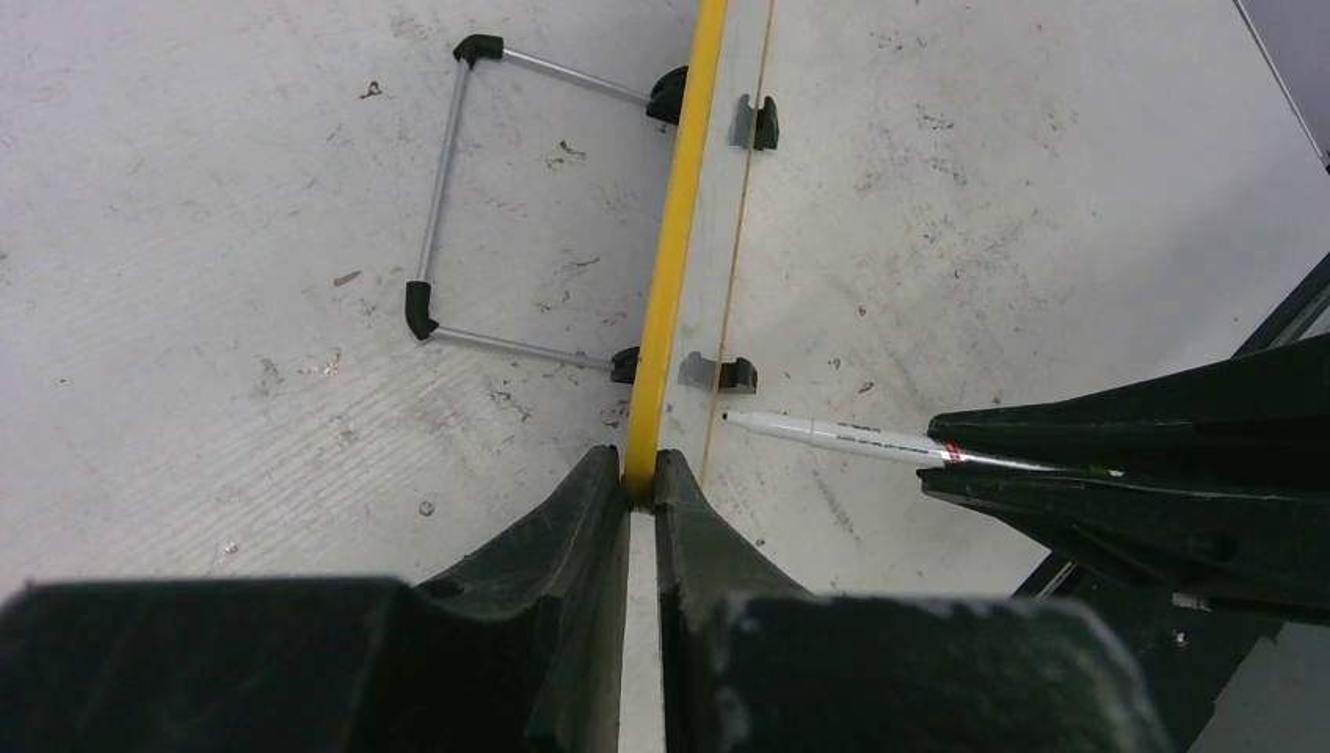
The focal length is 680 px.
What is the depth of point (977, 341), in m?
0.421
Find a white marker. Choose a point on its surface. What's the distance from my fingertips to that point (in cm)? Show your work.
Where the fingertips would meet: pixel (637, 462), depth: about 14.9 cm
White marker: pixel (847, 438), depth: about 22.9 cm
Forward = object depth - fingertip depth = 22.9 - 14.9 = 8.0 cm
Right of the fingertips: about 6.8 cm
Down from the fingertips: about 0.1 cm
Straight-line distance = sqrt(forward^2 + right^2 + down^2) = sqrt(8.0^2 + 6.8^2 + 0.1^2) = 10.5 cm
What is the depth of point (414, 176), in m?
0.321
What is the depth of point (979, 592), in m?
0.398
